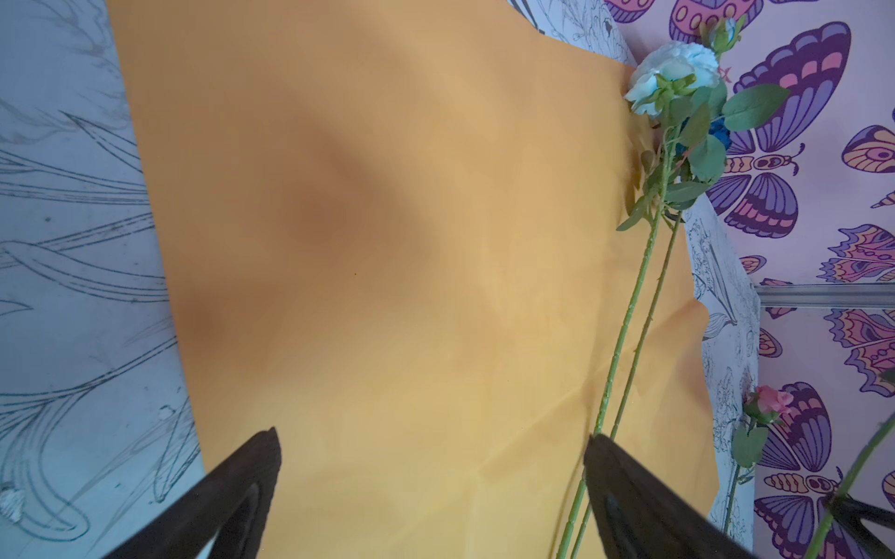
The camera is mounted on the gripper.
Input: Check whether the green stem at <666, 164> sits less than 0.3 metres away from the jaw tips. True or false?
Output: false
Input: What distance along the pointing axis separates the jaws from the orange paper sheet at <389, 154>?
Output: Roughly 0.128 metres.
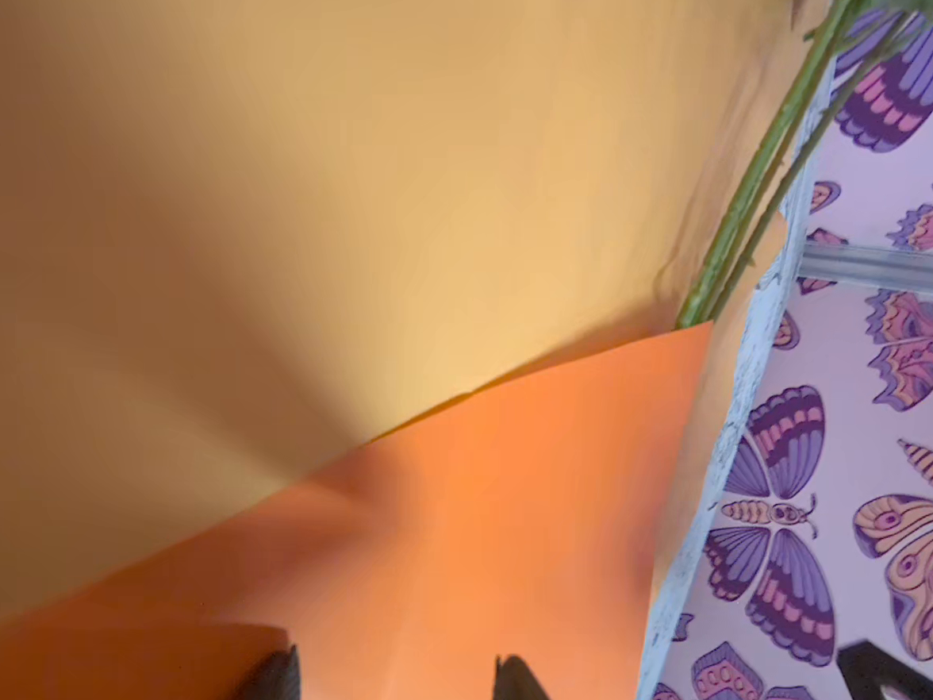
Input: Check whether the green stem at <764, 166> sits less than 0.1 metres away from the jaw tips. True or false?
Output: false
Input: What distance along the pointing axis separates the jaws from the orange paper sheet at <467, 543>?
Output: Roughly 0.041 metres.
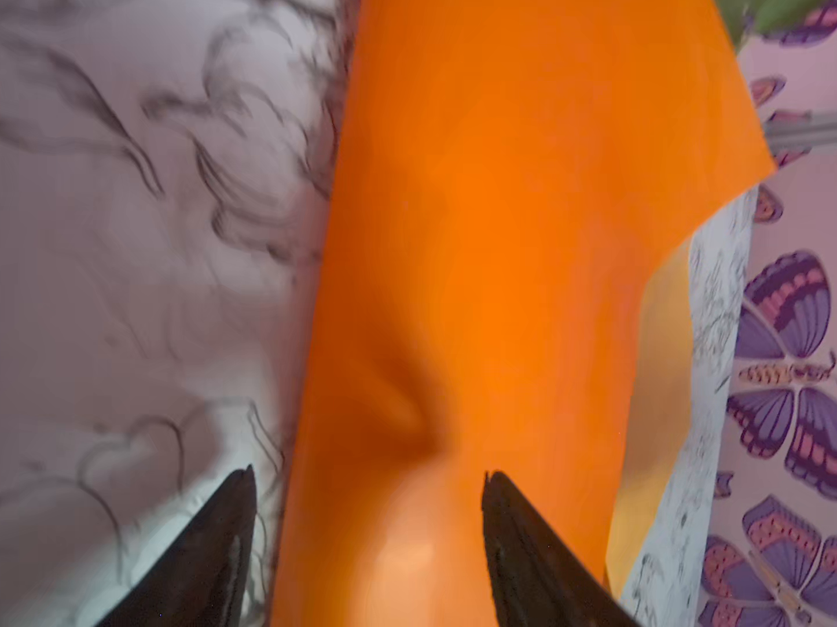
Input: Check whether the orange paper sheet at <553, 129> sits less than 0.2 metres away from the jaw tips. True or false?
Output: true
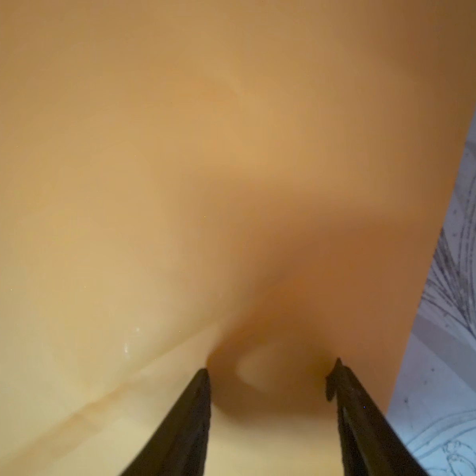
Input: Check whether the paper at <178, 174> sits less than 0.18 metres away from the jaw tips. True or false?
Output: true
